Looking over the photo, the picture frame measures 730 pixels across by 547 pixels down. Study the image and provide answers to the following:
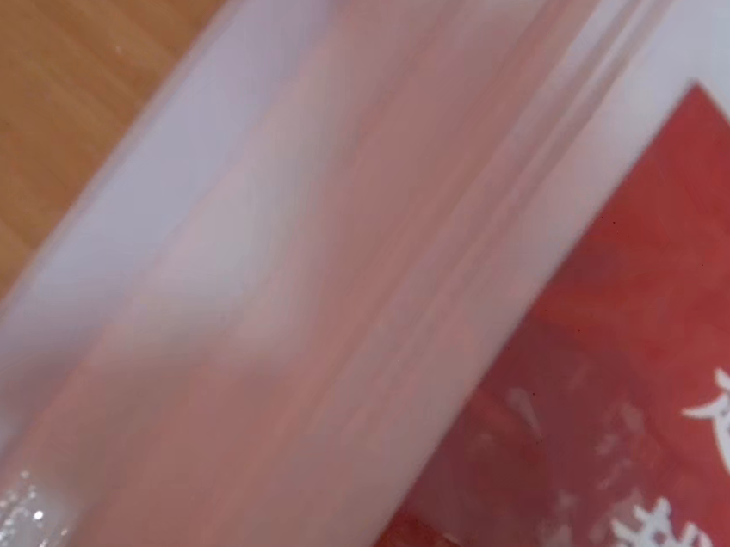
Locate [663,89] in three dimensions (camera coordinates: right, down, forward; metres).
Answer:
(0.049, -0.028, 0.110)

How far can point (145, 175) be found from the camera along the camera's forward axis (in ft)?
0.308

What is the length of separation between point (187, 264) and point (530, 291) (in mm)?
57

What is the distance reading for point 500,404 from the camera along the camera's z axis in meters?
0.096

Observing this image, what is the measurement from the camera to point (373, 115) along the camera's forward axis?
0.105 metres

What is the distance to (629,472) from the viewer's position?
0.336ft

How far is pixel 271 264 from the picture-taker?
99mm

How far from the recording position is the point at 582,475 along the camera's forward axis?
10.0 cm

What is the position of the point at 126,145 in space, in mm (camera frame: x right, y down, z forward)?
(-40, -20, 93)

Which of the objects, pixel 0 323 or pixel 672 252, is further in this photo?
pixel 672 252

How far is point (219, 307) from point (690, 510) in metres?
0.087

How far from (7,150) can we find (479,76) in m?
0.078

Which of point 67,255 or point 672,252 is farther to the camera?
point 672,252

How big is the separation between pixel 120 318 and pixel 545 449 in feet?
0.240

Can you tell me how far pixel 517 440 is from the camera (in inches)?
3.80

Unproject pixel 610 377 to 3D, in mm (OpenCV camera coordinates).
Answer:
(40, 17, 103)

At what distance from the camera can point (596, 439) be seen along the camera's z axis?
10.1cm

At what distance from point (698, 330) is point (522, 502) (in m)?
0.042

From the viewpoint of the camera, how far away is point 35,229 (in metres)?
0.087

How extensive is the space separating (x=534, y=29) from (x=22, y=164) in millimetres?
87
